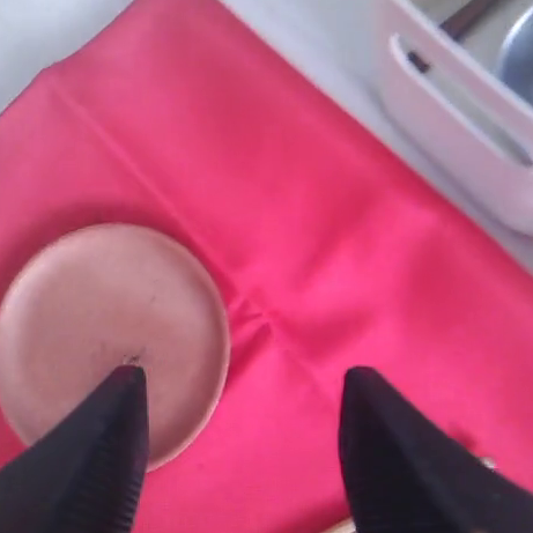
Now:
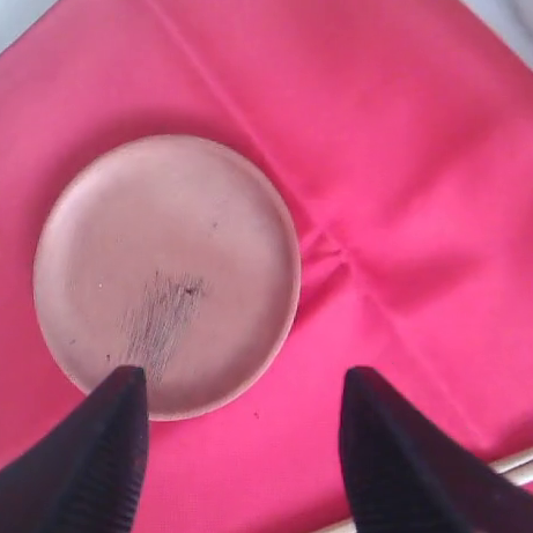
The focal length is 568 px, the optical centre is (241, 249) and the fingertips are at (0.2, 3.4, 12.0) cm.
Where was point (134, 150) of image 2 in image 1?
[76, 239]
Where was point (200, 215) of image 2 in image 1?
[139, 291]
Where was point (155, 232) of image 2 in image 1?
[100, 309]
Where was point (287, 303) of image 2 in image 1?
[219, 363]
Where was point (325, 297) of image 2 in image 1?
[252, 355]
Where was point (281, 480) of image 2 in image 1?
[227, 521]
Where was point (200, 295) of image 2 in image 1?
[143, 361]
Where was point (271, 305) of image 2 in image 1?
[205, 366]
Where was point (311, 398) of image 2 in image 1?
[247, 446]
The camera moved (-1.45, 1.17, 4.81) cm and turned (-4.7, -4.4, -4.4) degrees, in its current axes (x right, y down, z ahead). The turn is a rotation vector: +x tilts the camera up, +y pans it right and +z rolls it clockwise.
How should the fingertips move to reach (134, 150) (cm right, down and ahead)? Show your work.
Same point in image 1: (76, 239)
Lens distortion: small
Without the rotation = (76, 239) rotated by (4.7, 4.4, 4.4) degrees = (125, 182)
Shift in y = 182 − 150 = 32 px
Pixels from centre = 182 − 249 = -67 px
Depth = (focal length × move down − pixels from centre × move ahead) ÷ shift = (568 × 1.17 − (-67) × 4.81) ÷ 32 = (664.56 − (-322.27)) ÷ 32 = 986.83 ÷ 32 = 30.8 cm
Right of the camera = (x − centre x) × depth ÷ focal length = (134 − 241) × 30.8 ÷ 568 = -5.8 cm
Down from the camera = (y − centre y) × depth ÷ focal length = (150 − 249) × 30.8 ÷ 568 = -5.4 cm
Offset = (right, down, depth) − fingertips = (-5.8, -5.4, 30.8) − (0.2, 3.4, 12.0) = (-6.0, -8.8, 18.8) cm
Is that point where the fingertips would close? no
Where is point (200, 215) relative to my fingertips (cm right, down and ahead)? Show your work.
Same point in image 1: (139, 291)
Lens distortion: small
Without the rotation = (139, 291) rotated by (4.7, 4.4, 4.4) degrees = (183, 238)
Shift in y = 238 − 215 = 23 px
Pixels from centre = 238 − 249 = -11 px
Depth = (focal length × move down − pixels from centre × move ahead) ÷ shift = (568 × 1.17 − (-11) × 4.81) ÷ 23 = (664.56 − (-52.91)) ÷ 23 = 717.47 ÷ 23 = 31.2 cm
Right of the camera = (x − centre x) × depth ÷ focal length = (200 − 241) × 31.2 ÷ 568 = -2.3 cm
Down from the camera = (y − centre y) × depth ÷ focal length = (215 − 249) × 31.2 ÷ 568 = -1.9 cm
Offset = (right, down, depth) − fingertips = (-2.3, -1.9, 31.2) − (0.2, 3.4, 12.0) = (-2.5, -5.3, 19.2) cm
Is that point where the fingertips would close? no
